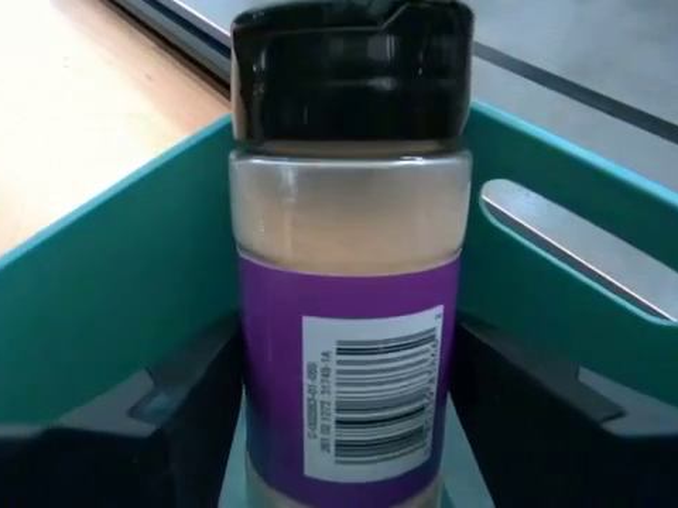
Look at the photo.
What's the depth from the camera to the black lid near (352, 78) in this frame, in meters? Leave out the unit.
0.070
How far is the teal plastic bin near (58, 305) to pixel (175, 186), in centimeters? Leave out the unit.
4.0
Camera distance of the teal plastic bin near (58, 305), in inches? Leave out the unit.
4.0
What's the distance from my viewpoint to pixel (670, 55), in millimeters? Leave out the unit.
1459
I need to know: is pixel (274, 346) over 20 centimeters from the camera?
no
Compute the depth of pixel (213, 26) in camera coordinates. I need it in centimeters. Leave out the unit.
27.2
